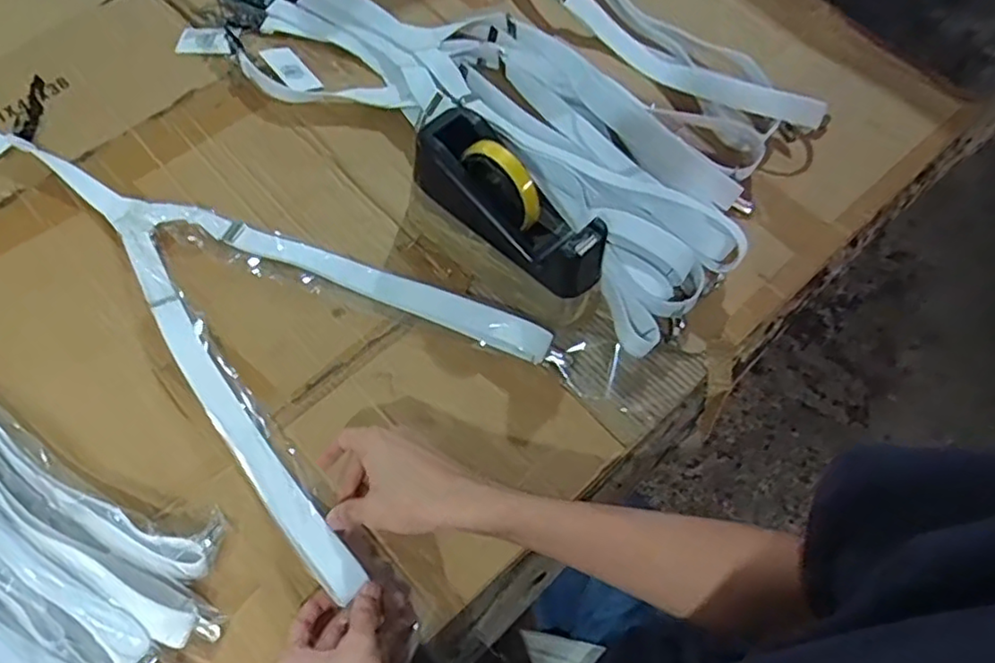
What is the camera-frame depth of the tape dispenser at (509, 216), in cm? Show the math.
Opposite edges: (421, 126), (598, 281)
True size across the view: about 20.3 cm
Size in pixels = sqrt((598 - 421)^2 + (281 - 126)^2) = 235 px
Focal length: about 640 px
Depth = focal length * true size / size in pixels = 640 * 20.3 / 235 = 55.3 cm
